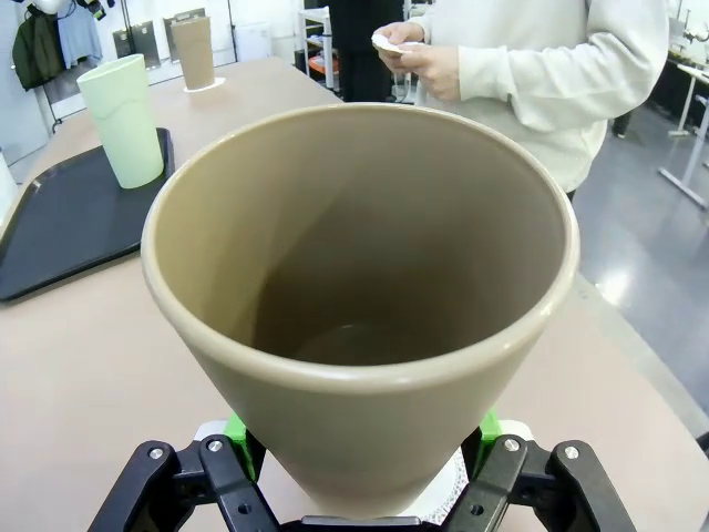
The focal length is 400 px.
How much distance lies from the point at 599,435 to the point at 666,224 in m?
2.394

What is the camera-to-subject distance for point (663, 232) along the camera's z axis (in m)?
1.819

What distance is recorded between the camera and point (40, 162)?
58.1 centimetres

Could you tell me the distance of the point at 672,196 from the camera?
2.100 m

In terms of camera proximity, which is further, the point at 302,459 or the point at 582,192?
the point at 582,192

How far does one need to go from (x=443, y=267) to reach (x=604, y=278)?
1.804 meters

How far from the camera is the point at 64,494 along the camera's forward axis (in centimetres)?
18.5

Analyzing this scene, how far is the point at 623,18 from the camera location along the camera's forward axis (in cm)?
34.0

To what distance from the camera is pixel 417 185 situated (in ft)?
0.371

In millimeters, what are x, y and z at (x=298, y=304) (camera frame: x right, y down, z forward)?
(-21, 10, 142)

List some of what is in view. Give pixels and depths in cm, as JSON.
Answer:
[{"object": "cup", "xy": [366, 276], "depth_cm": 14.0}]

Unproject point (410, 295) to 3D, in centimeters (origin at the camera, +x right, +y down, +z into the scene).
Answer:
(1.8, 0.6, 13.9)

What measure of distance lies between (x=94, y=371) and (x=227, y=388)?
26.8 centimetres

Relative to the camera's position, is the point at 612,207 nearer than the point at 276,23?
Yes

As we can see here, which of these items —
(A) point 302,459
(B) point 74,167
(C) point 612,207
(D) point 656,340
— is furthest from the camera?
(C) point 612,207

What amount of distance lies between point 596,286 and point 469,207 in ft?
5.749

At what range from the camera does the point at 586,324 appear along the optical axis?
284 mm

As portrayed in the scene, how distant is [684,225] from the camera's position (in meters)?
1.863
